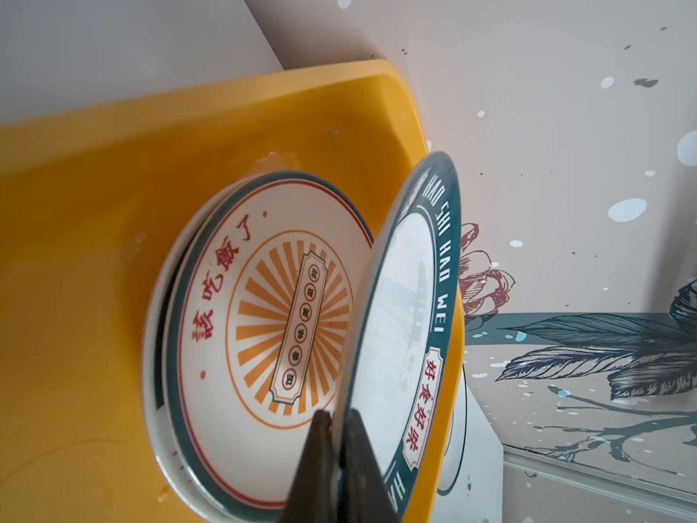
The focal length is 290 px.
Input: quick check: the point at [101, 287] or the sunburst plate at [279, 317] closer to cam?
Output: The point at [101, 287], I think.
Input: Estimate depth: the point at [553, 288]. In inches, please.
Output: Somewhere near 13.4 in.
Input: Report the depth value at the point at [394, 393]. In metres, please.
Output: That's 0.175 m.
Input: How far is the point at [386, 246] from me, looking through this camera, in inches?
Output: Looks like 4.1 in.
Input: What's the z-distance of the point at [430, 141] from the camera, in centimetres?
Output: Maybe 24.3 cm.
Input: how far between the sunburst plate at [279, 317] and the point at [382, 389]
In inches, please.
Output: roughly 2.7 in
